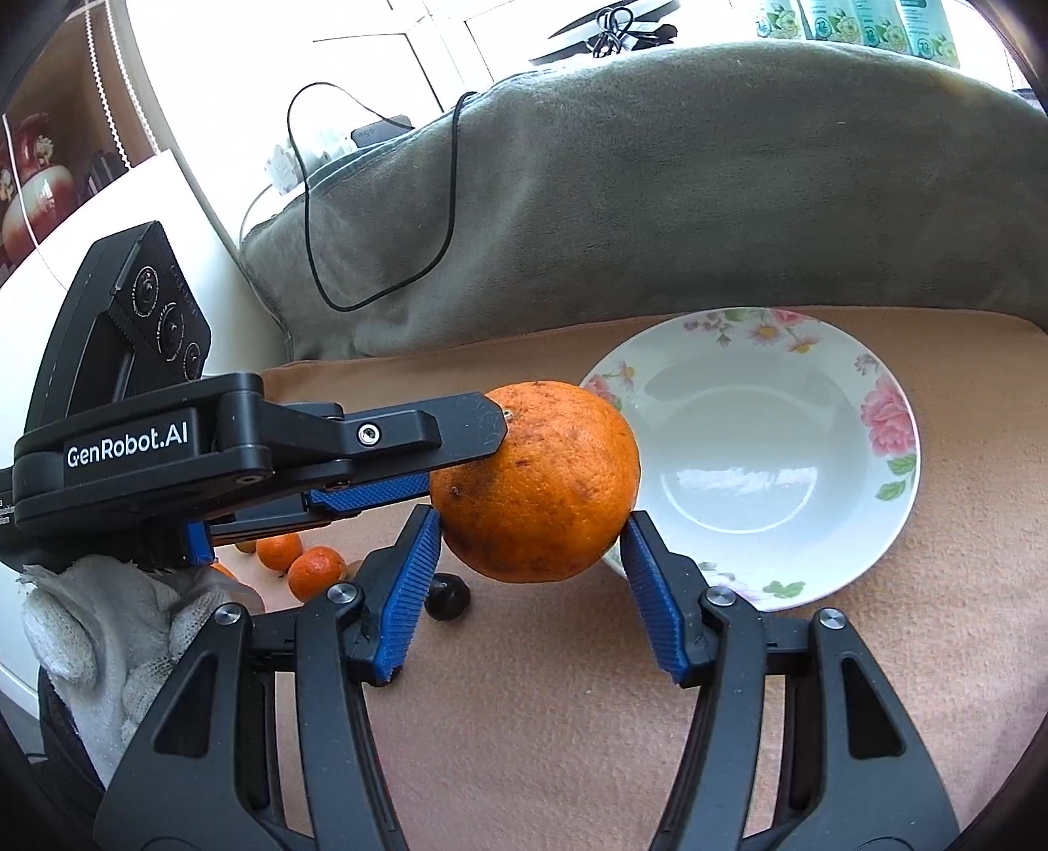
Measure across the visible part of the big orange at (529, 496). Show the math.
Real size ≈ 6.8 cm
Endpoints: (477, 571), (599, 399)
Size in the image = √((599 - 477)² + (571 - 399)²) = 211 px
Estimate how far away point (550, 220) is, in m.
0.223
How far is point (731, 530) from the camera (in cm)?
15.8
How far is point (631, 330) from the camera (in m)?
0.268
